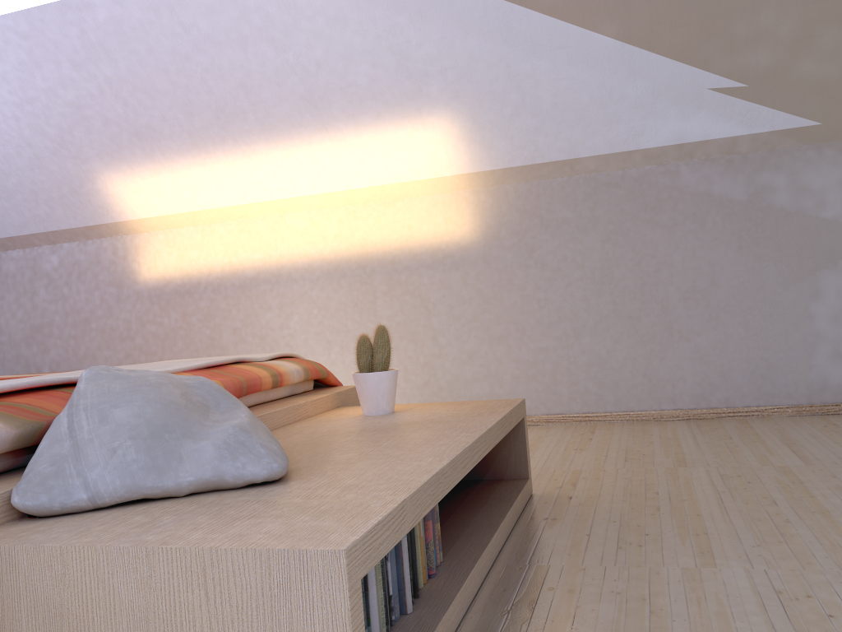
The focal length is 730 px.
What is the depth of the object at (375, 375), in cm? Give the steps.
Opposite edges: (365, 334), (384, 414)
Physical size ≈ 25.6 cm
Size in pixels = √((384 - 365)² + (414 - 334)²) = 82 px
Depth = focal length · physical size / size in pixels = 730 · 25.6 / 82 = 227.9 cm
